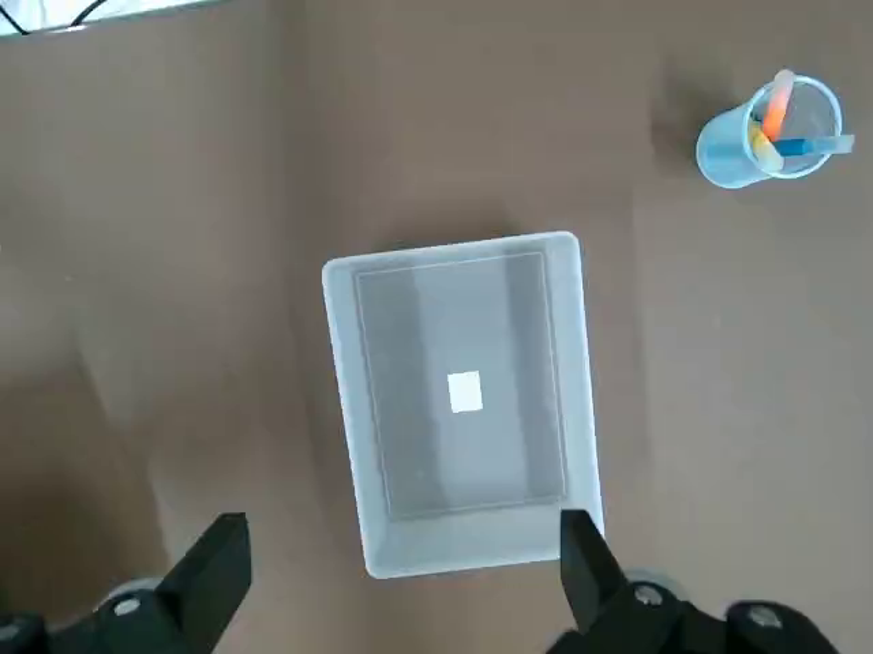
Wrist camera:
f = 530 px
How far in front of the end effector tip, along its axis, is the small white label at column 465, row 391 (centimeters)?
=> 44.2 centimeters from the fingertips.
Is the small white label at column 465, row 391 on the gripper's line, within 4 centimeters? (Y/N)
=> N
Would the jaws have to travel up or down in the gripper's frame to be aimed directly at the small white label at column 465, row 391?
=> It's down.
